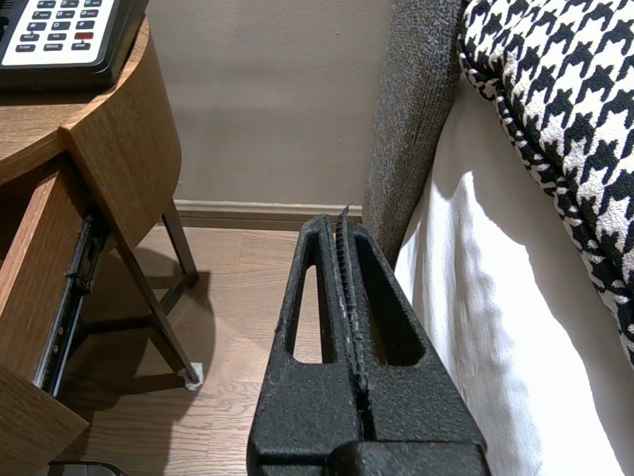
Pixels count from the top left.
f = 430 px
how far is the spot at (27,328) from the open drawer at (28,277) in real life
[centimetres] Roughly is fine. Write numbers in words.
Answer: four centimetres
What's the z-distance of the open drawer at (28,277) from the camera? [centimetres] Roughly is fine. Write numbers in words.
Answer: twenty-nine centimetres
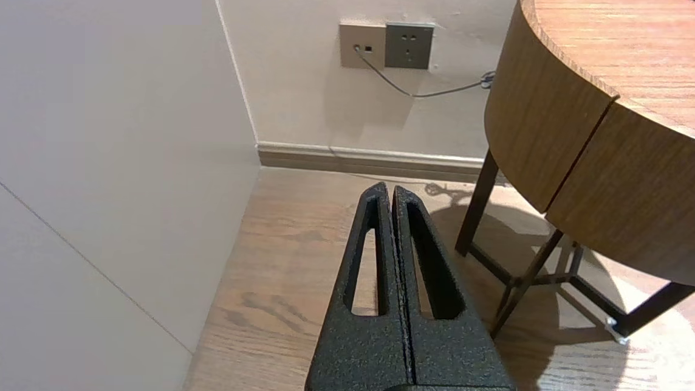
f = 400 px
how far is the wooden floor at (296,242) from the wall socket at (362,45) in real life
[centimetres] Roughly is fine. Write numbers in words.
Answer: forty-nine centimetres
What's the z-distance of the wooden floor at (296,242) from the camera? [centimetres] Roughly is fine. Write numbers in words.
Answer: one hundred one centimetres
